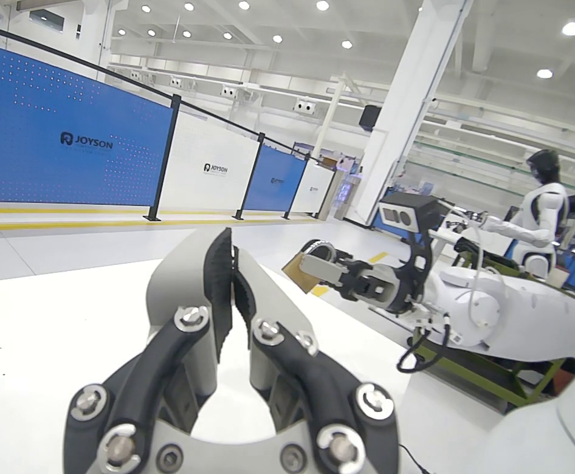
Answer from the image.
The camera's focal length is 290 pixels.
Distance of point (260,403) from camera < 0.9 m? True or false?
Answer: true
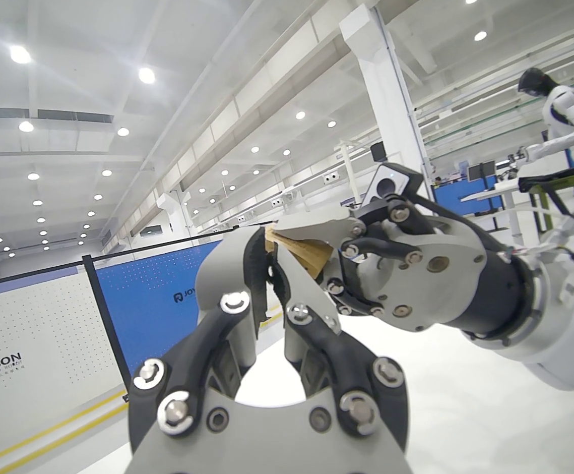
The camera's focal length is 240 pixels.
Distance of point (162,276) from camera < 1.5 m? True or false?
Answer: false
